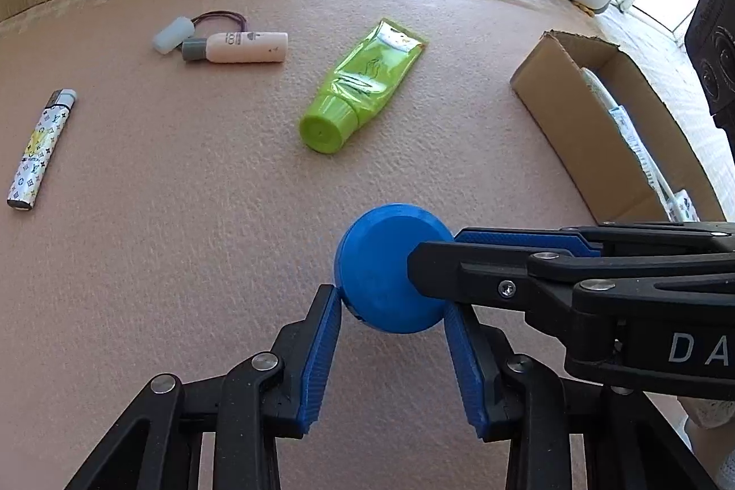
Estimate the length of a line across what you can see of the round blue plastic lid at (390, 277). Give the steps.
Physical span ≈ 4.6 cm
Endpoints: (385, 330), (398, 204)
Span in the image = sqrt((398 - 385)^2 + (330 - 204)^2) = 127 px
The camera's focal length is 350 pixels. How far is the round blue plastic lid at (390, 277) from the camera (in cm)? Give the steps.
Distance = focal length * physical span / span in the image = 350 * 4.6 / 127 = 12.7 cm
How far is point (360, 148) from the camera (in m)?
0.205
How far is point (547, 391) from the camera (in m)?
0.064
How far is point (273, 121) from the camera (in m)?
0.194
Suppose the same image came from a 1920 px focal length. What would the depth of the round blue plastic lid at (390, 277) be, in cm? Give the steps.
Distance = focal length * physical span / span in the image = 1920 * 4.6 / 127 = 69.5 cm
